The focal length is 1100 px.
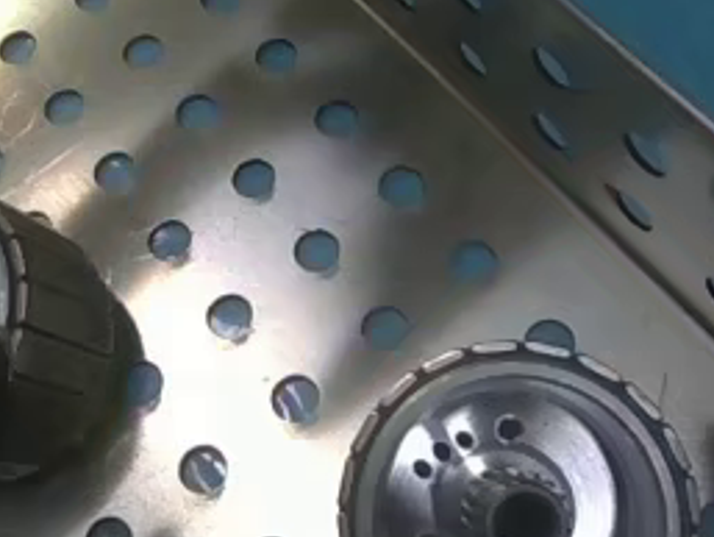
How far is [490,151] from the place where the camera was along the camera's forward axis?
14.7 cm

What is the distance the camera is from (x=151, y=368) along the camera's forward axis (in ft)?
0.462

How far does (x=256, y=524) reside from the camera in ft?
0.430

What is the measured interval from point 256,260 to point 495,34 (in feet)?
0.137

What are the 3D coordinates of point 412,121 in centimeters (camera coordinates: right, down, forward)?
(0.8, -2.0, 15.0)

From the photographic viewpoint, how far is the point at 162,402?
13.8cm

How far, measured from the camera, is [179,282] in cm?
14.4

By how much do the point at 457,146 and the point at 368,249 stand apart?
19mm

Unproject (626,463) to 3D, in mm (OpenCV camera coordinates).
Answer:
(28, 20, 115)

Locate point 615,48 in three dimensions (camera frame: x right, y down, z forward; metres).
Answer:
(0.028, -0.024, 0.122)

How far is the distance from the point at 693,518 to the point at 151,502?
63mm

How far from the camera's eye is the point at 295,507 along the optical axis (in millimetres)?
132

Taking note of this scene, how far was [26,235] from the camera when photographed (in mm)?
126

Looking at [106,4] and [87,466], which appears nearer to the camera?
[87,466]

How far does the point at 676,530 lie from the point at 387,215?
0.177 ft

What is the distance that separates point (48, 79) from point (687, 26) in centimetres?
8.9

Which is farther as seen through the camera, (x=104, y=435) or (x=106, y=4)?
(x=106, y=4)

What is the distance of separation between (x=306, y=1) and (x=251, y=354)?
0.054 meters

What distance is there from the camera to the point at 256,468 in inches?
5.27

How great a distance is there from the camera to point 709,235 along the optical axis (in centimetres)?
12.6

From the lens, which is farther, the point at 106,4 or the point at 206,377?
the point at 106,4
